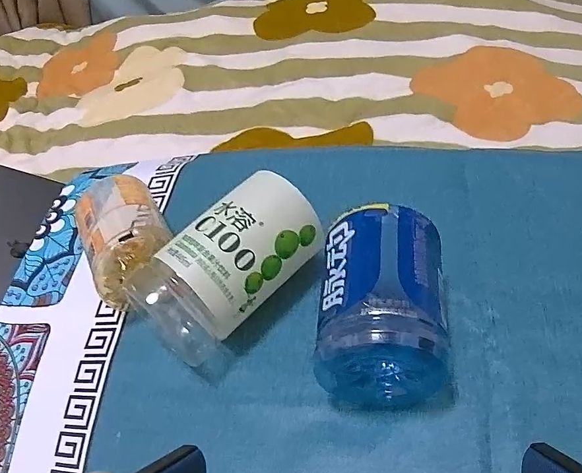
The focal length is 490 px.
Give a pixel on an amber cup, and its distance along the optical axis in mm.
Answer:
(117, 236), 282 mm

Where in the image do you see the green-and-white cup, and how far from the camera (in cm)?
(235, 262), 25.5 cm

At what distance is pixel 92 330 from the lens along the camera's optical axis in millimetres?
313

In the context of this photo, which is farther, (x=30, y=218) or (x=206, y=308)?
(x=30, y=218)

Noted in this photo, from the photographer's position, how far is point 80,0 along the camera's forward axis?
54.82 inches

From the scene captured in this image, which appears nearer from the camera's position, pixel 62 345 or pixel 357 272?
pixel 357 272

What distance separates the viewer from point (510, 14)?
91.9cm

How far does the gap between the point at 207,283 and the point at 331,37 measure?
0.798 metres

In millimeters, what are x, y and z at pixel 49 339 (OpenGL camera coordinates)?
(-175, -64, -317)

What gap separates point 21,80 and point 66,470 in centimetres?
118.2

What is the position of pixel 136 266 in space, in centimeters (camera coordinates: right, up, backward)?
(-9.1, -1.4, -27.8)

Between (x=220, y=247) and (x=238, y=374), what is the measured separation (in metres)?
0.073

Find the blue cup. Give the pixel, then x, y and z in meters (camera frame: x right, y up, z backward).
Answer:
[381,315], at (0.038, -0.033, -0.204)

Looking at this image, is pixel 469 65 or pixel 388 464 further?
pixel 469 65

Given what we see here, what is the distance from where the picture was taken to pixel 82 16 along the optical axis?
56.31 inches

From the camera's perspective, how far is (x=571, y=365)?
0.231m

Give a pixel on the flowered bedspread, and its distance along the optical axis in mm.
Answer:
[308,71], 853 mm

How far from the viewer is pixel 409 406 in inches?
9.25

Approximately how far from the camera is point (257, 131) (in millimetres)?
762

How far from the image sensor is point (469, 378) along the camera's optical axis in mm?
239

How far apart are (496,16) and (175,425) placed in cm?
100.5
